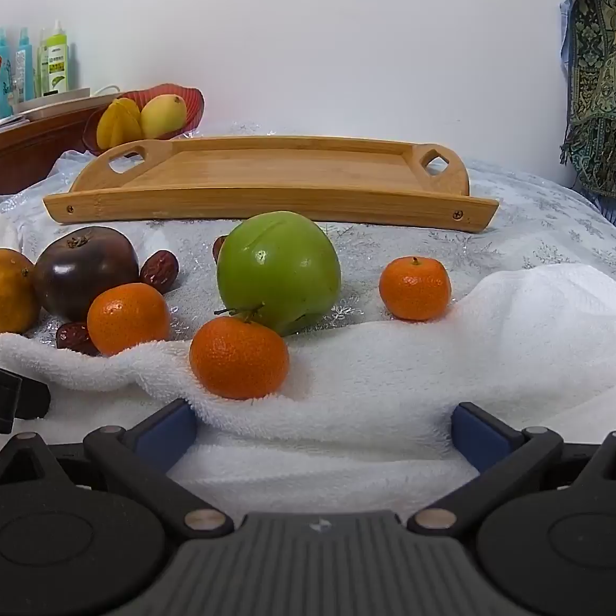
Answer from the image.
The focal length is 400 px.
### Should the camera swing right or left to carry the red bowl at 198,103 away from the centre of the view?
Right

### Trimming one side off the image so that the part of the red bowl at 198,103 is cut out, which side goes, the right or left?
Left

